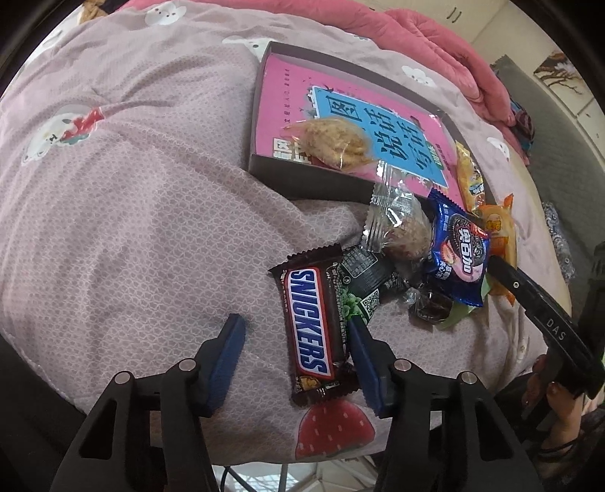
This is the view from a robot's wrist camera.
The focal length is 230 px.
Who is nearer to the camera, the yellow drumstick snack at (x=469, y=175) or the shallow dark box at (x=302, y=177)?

The shallow dark box.

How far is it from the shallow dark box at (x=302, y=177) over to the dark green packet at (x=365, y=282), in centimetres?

Approx. 7.1 centimetres.

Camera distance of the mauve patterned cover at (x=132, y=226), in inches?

Approx. 4.3 inches.

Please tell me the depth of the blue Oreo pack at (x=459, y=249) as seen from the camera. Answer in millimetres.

Approx. 137 millimetres.

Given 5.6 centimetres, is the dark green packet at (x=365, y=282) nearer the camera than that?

No.

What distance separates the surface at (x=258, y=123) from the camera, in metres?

Approx. 0.165 metres.

